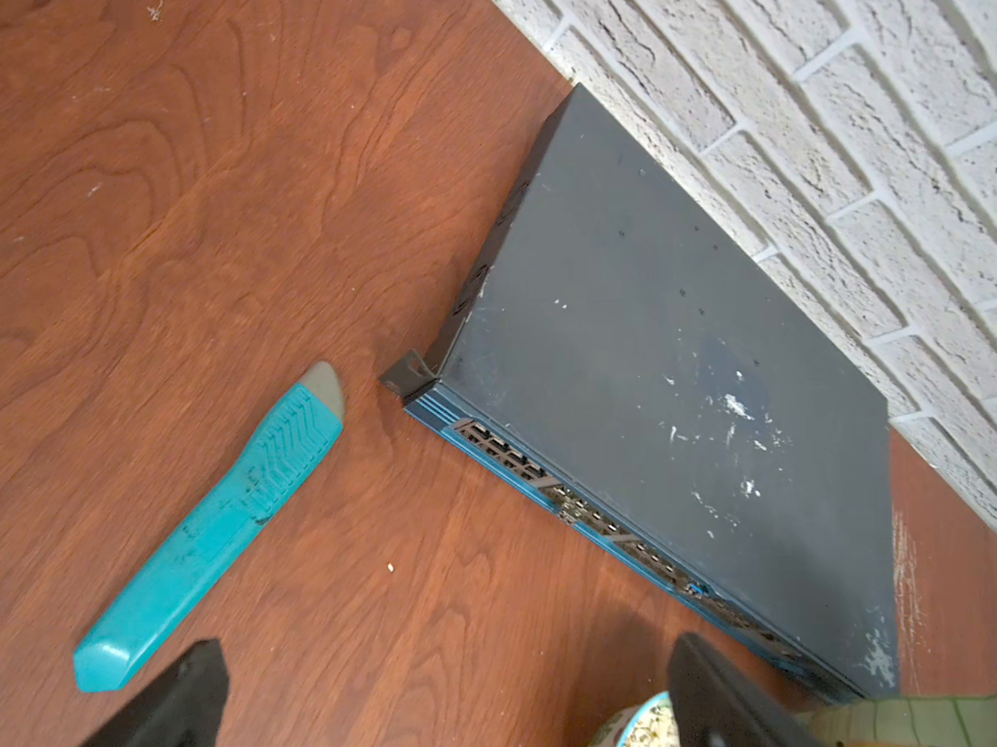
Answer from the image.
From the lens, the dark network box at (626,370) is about 32.1 centimeters away.
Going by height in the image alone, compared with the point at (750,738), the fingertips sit higher.
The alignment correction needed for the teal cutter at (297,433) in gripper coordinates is 7.7 centimeters to the left and 4.3 centimeters down.
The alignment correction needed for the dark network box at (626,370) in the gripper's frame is 11.7 centimeters to the right and 5.2 centimeters down.
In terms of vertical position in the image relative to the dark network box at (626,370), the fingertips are further down.
